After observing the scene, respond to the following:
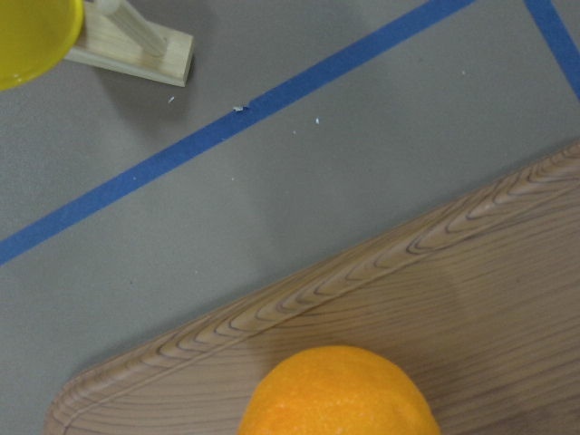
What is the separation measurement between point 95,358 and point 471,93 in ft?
0.69

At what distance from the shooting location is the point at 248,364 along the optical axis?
0.18 metres

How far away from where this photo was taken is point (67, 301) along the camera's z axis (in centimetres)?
19.9

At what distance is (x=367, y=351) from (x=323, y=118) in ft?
0.33

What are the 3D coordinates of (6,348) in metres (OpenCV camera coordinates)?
(-0.136, 0.062, 0.201)

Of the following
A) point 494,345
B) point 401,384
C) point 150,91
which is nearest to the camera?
point 401,384

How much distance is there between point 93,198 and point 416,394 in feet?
0.53

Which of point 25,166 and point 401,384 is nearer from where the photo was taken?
point 401,384

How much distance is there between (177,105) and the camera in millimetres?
193

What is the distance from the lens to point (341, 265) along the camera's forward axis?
17.9 centimetres

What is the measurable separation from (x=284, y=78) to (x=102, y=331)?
14.5 cm

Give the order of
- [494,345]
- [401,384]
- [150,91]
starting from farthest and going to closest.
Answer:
[150,91]
[494,345]
[401,384]

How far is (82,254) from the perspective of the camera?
19.8 centimetres

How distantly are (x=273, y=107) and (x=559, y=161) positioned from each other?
0.12 metres

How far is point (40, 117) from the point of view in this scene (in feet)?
0.65

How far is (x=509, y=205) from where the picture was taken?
0.17m

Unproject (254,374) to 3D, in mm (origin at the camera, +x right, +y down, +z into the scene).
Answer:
(-15, 66, 178)

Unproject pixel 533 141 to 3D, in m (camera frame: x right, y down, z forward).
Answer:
(0.106, -0.034, 0.184)

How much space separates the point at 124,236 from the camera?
0.20 metres

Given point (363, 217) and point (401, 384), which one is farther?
point (363, 217)

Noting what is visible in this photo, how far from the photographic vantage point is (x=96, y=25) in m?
0.17

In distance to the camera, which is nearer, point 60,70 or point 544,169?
point 544,169
